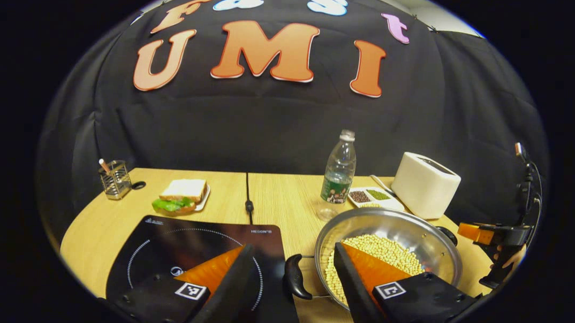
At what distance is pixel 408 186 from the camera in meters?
0.43

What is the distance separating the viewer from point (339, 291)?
0.505ft

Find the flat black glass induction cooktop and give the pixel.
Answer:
(161, 240)

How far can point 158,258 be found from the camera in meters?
0.15

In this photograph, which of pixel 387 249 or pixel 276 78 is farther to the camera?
pixel 276 78

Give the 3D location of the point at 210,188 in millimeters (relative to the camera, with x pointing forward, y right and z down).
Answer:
(468, -229, 88)

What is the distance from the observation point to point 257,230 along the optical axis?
0.843 ft

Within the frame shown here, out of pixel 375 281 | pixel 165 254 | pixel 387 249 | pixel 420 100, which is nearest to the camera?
pixel 375 281

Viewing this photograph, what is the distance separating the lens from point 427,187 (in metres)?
0.34

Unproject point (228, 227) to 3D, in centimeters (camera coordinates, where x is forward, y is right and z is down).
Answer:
(25.4, -9.8, 12.2)

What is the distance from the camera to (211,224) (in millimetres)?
251

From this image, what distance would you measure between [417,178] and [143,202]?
2.577 ft

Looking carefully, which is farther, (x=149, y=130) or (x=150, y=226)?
(x=149, y=130)

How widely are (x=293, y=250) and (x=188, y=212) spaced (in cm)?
26.8

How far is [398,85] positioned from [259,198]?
82.7 cm

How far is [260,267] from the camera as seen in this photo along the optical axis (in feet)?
0.60

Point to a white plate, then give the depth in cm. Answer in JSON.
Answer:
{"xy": [205, 198], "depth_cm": 39.1}

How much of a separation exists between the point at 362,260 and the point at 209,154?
66.5 cm

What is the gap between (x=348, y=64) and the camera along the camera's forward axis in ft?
1.86

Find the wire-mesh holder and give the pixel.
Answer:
[114, 178]
